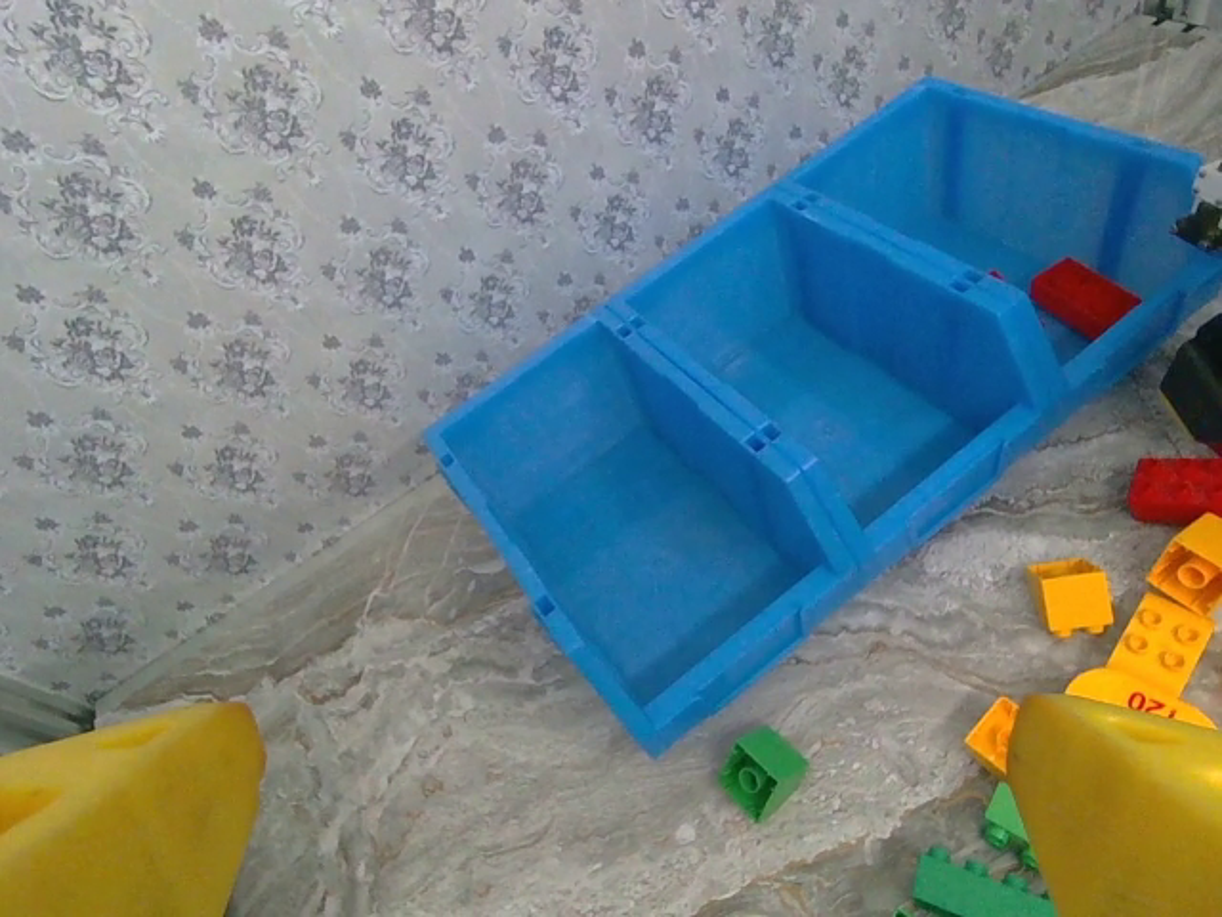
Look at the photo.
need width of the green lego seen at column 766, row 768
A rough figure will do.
Approximately 4 centimetres.
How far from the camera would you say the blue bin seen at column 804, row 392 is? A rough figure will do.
Its depth is about 55 centimetres.
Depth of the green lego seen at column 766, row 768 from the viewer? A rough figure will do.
Maybe 39 centimetres.
